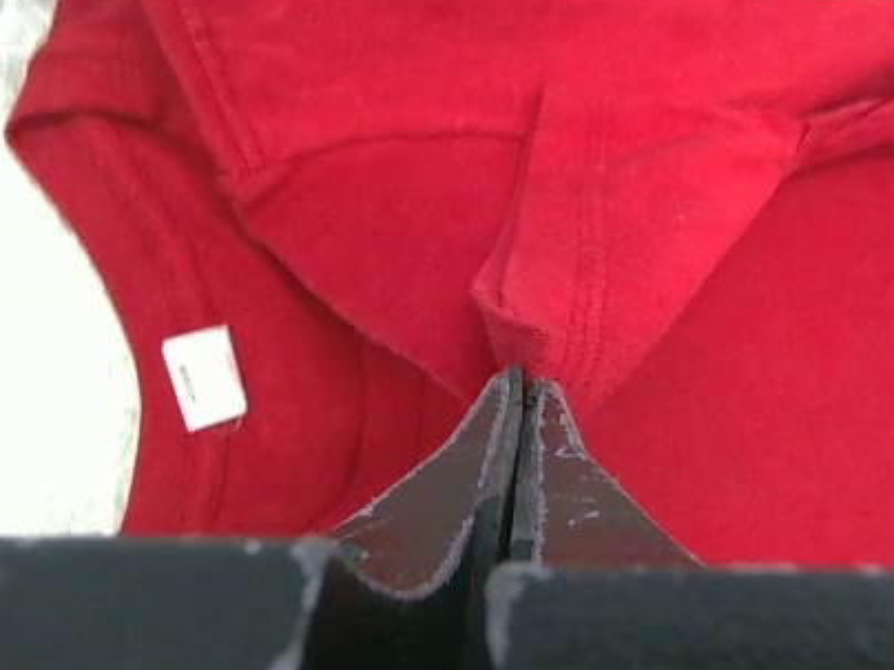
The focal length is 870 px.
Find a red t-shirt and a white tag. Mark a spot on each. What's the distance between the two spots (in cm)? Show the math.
Red t-shirt: at (884, 279), depth ~ 38.8 cm
White tag: at (200, 357), depth ~ 25.5 cm
Difference across the image ~ 25.2 cm
Depth difference = 38.8 - 25.5 = 13.3 cm
Straight-line distance = sqrt(difference across the image**2 + depth difference**2) = sqrt(25.2**2 + 13.3**2) = 28.5 cm
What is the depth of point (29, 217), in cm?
24.8
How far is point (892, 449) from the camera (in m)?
0.373
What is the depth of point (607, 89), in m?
0.327
